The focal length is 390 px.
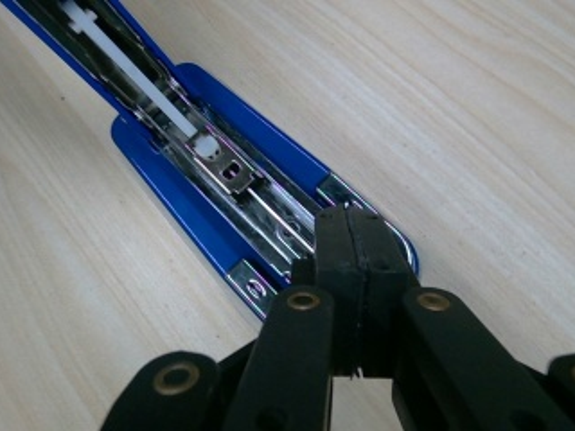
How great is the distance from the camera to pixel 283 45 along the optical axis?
6.99 inches

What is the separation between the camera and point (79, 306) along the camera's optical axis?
0.158 metres

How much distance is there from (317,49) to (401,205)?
3.19 inches

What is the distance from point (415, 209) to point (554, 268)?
53mm

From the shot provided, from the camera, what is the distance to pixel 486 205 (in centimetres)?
14.5

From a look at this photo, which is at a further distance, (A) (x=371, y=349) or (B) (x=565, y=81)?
(B) (x=565, y=81)

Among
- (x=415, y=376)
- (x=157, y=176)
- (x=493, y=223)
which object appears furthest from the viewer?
(x=157, y=176)

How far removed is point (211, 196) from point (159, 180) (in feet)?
0.079

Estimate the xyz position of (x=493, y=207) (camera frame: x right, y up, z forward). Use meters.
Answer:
(0.079, 0.003, 0.144)

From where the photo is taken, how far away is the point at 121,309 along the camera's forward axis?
0.155 meters

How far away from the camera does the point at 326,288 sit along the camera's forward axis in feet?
0.236

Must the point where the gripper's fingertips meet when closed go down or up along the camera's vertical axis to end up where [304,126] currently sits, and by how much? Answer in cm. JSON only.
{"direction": "up", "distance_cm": 4.4}

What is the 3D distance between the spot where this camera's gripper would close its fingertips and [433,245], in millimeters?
51

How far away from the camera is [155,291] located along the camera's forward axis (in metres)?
0.155

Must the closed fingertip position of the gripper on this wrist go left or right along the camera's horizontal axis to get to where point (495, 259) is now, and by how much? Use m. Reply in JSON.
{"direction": "right", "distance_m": 0.061}

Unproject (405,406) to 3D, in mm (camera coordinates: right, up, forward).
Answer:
(21, -34, 67)

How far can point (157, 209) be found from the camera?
6.47 inches

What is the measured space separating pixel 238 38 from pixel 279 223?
0.093m

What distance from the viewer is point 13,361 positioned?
15.6 centimetres

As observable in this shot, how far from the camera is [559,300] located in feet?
0.433

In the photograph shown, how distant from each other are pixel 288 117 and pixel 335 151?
0.026 meters

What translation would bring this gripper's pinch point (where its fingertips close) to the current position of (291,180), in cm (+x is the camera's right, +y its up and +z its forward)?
(-1.4, 2.0, 4.2)

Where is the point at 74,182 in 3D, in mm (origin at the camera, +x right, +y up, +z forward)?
(-91, 14, 174)

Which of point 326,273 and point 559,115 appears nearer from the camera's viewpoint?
point 326,273

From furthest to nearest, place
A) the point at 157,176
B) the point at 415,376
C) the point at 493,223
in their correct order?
the point at 157,176 → the point at 493,223 → the point at 415,376

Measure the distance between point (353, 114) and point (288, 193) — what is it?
4.5 cm

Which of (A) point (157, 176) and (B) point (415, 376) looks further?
(A) point (157, 176)
